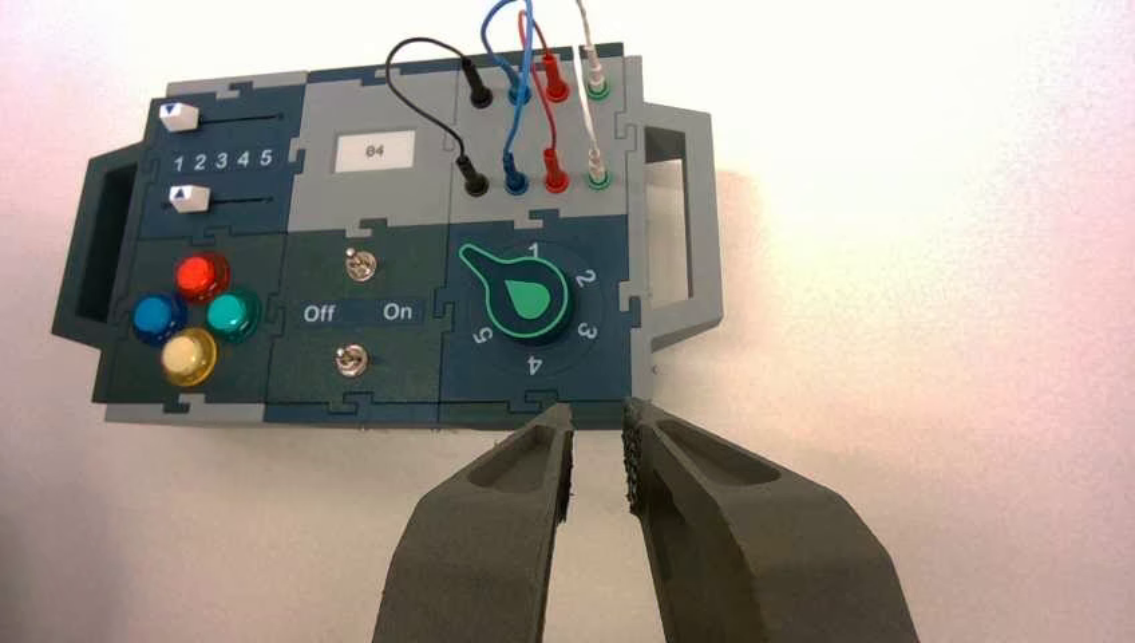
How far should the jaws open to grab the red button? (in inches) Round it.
1 inch
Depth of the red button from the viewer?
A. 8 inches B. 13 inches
B.
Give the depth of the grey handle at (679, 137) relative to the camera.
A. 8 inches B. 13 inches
B.
